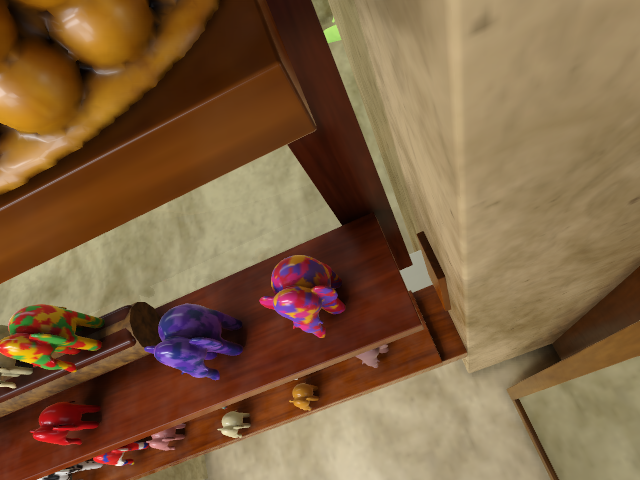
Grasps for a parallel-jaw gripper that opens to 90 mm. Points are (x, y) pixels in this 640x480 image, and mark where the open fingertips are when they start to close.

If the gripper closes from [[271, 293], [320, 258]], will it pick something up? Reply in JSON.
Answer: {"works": true}

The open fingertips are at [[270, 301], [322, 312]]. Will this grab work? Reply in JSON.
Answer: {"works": true}

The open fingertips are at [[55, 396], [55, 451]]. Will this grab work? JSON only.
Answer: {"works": true}

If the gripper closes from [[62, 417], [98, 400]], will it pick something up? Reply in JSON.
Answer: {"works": false, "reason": "finger_hits_object"}

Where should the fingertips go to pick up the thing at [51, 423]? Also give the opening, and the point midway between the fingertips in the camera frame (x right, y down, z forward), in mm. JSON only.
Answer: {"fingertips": [[57, 447], [59, 398]], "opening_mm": 73, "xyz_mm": [-418, 291, 680]}

